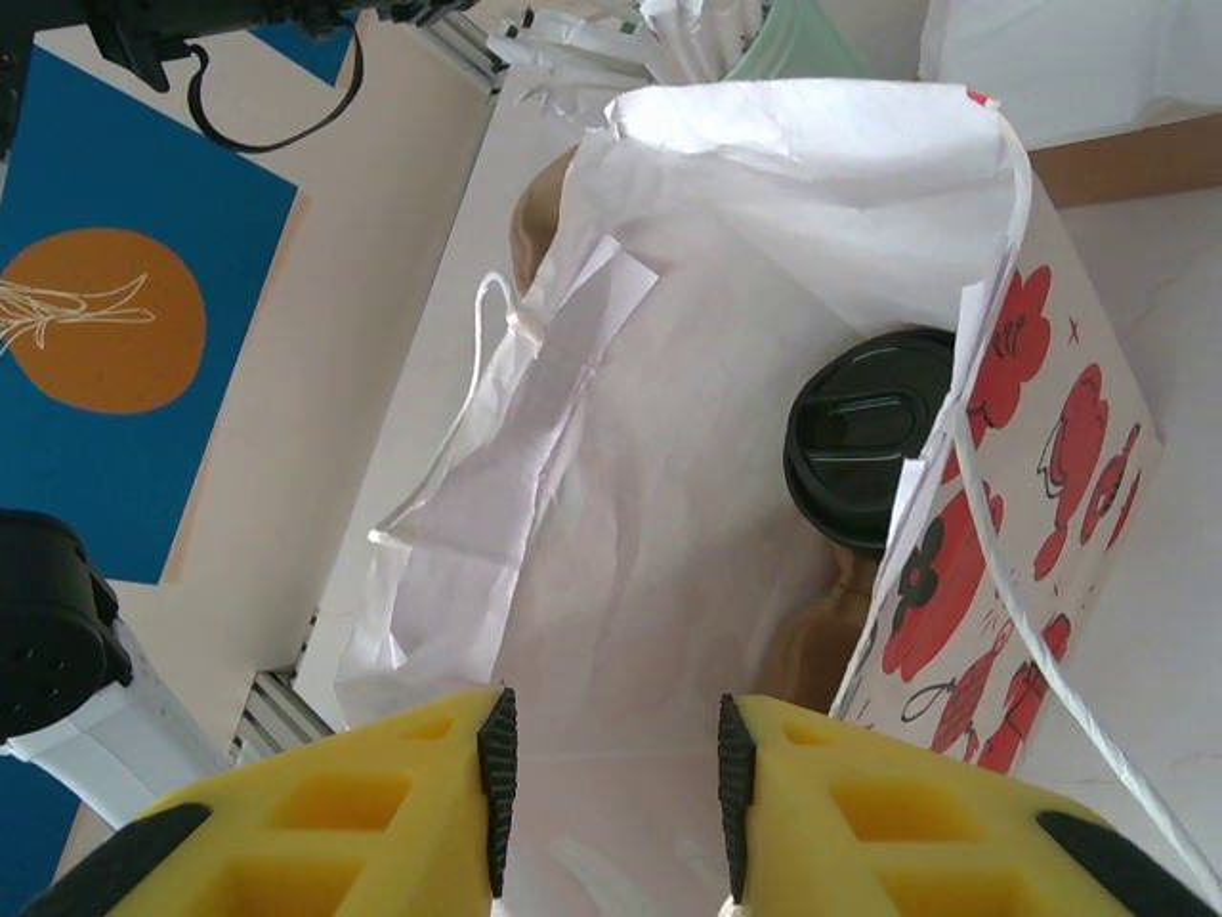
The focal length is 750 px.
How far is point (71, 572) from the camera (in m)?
0.340
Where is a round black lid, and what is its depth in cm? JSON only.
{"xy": [869, 436], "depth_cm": 27.8}
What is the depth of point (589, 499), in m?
0.273
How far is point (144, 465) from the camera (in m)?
0.689
